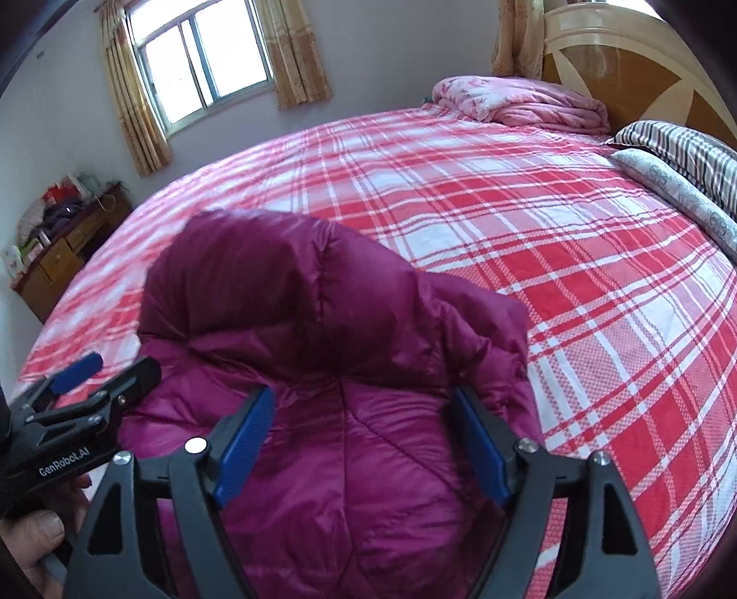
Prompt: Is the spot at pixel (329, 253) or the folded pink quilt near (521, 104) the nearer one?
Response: The spot at pixel (329, 253) is the nearer one.

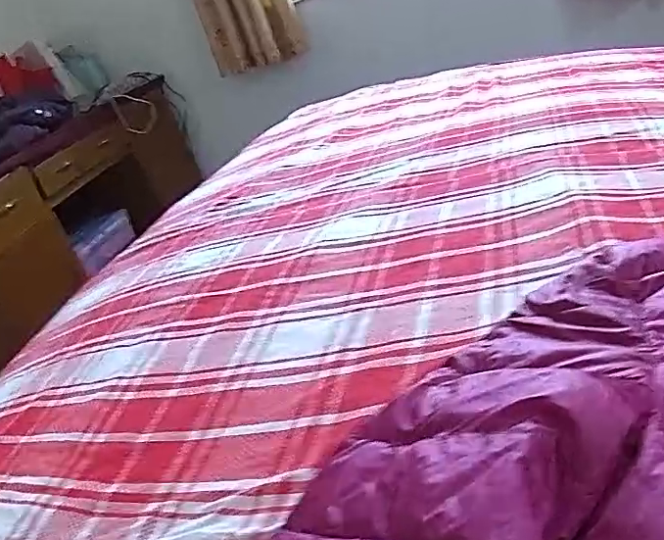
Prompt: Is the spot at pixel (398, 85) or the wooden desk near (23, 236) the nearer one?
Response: The spot at pixel (398, 85) is the nearer one.

